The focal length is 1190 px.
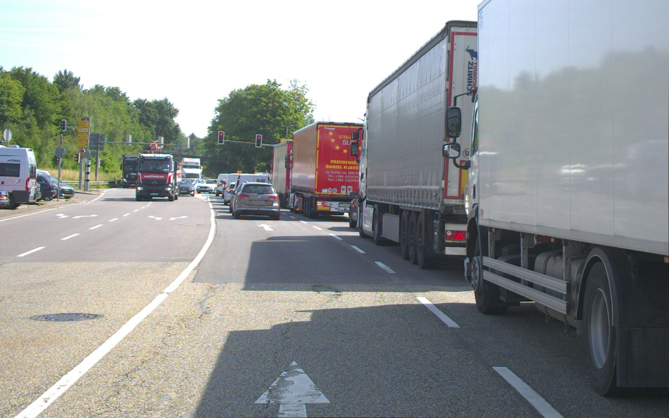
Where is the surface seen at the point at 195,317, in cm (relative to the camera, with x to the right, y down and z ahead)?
(-153, 126, 1343)

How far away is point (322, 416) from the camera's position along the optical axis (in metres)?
7.93

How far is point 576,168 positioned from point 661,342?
1.85m

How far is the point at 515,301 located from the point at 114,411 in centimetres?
640

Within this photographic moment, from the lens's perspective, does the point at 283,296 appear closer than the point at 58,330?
No

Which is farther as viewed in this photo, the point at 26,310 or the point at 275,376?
the point at 26,310

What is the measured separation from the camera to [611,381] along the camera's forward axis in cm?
861

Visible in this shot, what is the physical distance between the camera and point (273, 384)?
9.17 metres

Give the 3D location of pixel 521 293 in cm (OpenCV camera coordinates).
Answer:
(188, 87, 1186)

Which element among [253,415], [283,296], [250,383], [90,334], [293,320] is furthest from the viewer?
[283,296]

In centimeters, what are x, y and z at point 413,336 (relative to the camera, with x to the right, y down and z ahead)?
(83, 134, 1221)

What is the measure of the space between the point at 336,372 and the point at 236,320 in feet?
12.1

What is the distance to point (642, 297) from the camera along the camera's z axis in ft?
27.0

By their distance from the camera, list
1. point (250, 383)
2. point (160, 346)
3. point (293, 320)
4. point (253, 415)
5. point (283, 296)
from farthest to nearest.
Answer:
point (283, 296), point (293, 320), point (160, 346), point (250, 383), point (253, 415)

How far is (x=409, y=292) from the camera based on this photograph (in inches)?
671

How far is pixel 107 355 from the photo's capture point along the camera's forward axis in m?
10.5

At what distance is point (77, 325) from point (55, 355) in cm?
204

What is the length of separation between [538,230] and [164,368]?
3.62m

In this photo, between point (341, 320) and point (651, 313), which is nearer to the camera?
point (651, 313)

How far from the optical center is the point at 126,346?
11035mm

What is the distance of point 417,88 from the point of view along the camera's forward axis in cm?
2386

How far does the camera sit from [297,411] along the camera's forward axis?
8.06 m

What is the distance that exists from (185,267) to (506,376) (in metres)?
11.9
